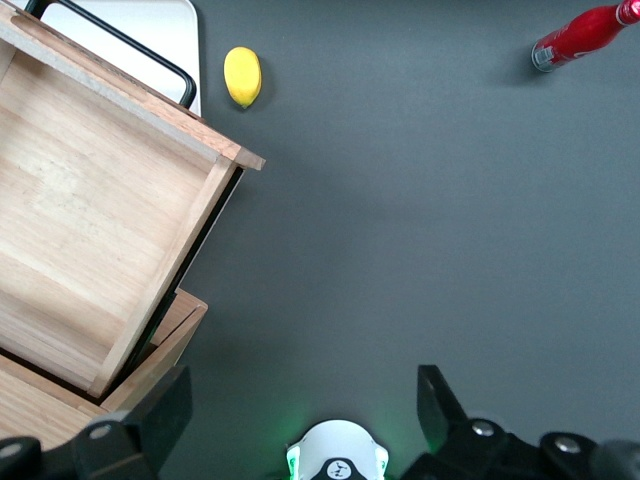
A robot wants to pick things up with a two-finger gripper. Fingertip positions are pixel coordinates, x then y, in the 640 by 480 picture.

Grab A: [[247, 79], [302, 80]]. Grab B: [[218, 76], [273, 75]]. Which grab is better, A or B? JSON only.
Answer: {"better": "B", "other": "finger_hits_object"}

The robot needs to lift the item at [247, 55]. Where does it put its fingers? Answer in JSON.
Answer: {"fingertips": [[223, 80], [268, 80]]}

